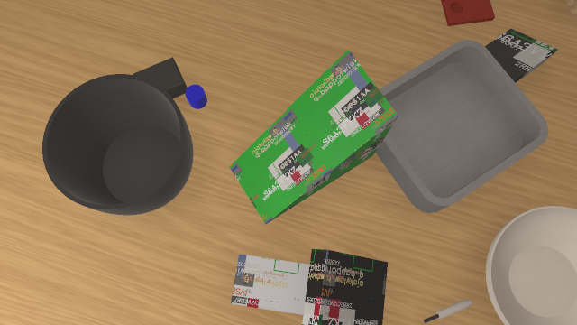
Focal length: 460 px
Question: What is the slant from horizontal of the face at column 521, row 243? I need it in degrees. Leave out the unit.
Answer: 26

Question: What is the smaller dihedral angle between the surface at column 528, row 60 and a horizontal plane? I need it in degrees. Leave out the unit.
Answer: 30

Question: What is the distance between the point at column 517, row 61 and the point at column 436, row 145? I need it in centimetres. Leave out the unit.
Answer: 14.9

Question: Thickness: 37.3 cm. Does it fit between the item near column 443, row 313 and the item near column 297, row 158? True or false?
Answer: false

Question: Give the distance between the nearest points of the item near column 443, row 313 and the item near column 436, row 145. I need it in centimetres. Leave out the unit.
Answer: 10.3

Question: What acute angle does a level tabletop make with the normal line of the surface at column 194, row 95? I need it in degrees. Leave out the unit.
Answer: 90

